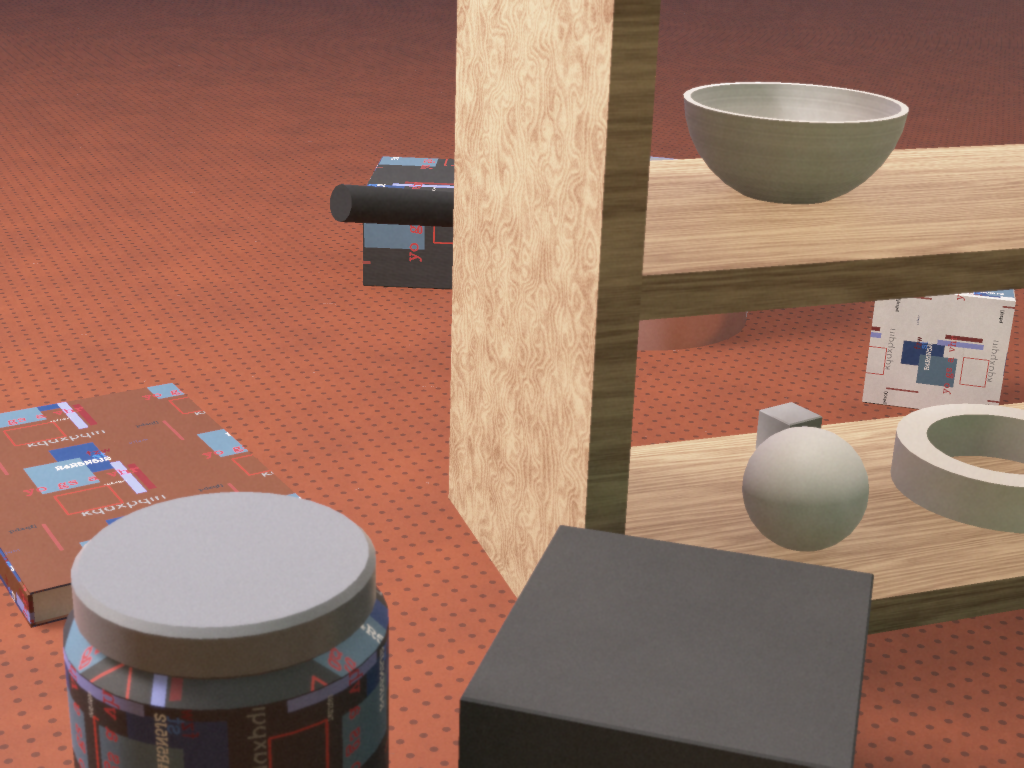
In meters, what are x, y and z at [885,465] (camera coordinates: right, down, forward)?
(0.196, 0.043, 0.755)

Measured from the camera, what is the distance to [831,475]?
0.632m

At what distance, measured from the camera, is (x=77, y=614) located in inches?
14.67

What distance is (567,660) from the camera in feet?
1.494

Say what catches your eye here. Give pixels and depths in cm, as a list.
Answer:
- jar (228, 639): 35.3 cm
- bowl (792, 146): 60.3 cm

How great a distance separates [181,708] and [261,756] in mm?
24

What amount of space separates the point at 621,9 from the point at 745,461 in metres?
0.325

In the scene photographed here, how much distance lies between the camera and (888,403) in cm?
88.1

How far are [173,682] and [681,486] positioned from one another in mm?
403

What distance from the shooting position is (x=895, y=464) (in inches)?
28.85

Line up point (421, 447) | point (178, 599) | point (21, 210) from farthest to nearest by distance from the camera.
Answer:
point (21, 210), point (421, 447), point (178, 599)

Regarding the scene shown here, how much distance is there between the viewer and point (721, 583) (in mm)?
505

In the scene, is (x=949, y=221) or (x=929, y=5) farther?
(x=929, y=5)

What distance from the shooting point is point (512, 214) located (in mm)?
607

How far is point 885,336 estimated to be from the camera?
0.867m

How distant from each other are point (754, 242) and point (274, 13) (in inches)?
82.93

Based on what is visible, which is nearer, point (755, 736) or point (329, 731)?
point (329, 731)

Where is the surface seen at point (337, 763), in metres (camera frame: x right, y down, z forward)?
(-0.046, 0.100, 0.378)
